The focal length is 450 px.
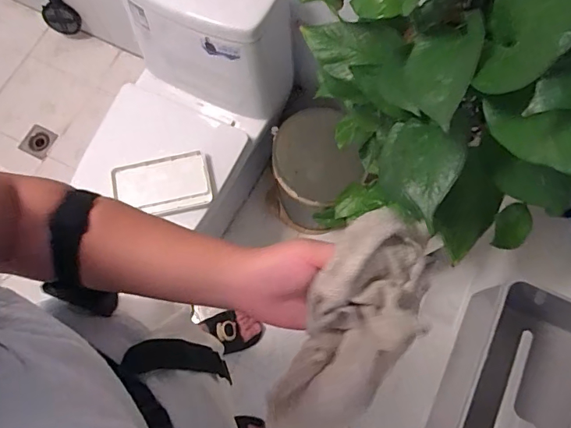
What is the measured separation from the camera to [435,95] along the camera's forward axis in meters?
0.263

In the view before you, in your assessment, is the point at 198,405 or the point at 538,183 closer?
the point at 538,183

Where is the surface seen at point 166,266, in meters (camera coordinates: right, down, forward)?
(-0.100, 0.043, 0.387)

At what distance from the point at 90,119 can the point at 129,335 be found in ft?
4.717

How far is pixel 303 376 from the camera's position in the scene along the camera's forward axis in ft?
1.433

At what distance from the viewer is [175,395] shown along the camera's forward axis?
0.397 metres

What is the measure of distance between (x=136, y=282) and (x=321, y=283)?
161 millimetres

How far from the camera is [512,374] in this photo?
443 millimetres

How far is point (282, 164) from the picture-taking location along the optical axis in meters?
1.213

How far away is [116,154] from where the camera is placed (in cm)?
118.9

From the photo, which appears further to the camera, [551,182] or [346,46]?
[346,46]

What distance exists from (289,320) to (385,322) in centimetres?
9.1

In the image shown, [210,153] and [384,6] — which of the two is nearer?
[384,6]

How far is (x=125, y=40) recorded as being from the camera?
165.7cm

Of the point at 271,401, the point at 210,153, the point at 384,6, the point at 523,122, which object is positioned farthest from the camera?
the point at 210,153

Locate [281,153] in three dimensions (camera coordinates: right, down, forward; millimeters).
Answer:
(-11, -164, 1208)

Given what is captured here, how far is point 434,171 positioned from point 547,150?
0.305 ft

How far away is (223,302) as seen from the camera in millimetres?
394

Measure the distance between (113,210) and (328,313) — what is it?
208mm

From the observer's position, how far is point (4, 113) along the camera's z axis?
172.1cm

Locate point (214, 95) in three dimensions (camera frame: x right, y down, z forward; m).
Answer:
(-0.195, -0.325, 1.222)

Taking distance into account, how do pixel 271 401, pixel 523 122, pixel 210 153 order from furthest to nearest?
pixel 210 153 > pixel 271 401 > pixel 523 122
